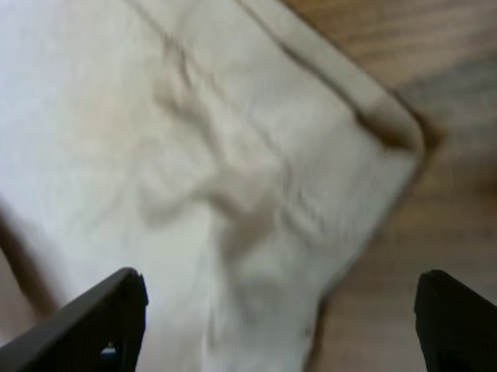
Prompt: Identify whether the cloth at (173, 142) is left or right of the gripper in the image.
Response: left

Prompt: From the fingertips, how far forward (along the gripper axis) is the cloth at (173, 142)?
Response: around 90 mm

